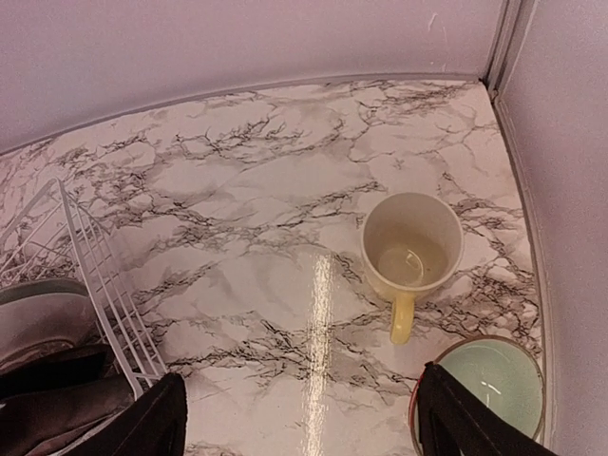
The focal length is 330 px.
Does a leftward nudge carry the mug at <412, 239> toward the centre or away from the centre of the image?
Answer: toward the centre
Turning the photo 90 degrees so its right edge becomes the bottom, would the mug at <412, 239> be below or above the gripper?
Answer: below
